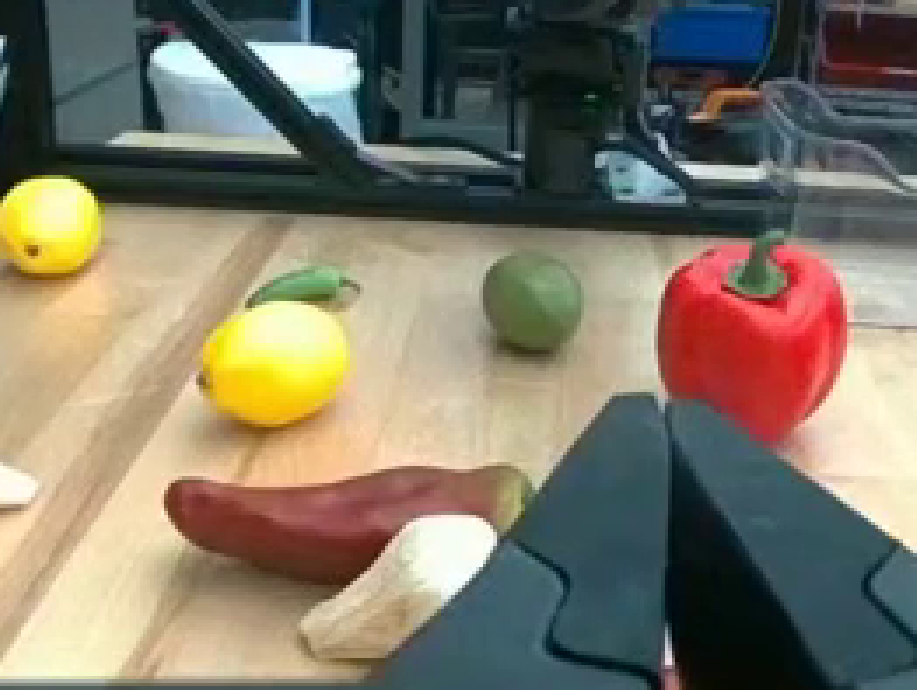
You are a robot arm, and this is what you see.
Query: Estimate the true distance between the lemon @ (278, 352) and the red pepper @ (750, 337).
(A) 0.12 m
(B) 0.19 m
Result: B
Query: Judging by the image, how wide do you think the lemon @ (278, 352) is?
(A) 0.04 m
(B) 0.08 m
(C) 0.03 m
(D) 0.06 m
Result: D
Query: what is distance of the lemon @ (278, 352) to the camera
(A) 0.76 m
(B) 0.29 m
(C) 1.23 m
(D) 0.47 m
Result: D
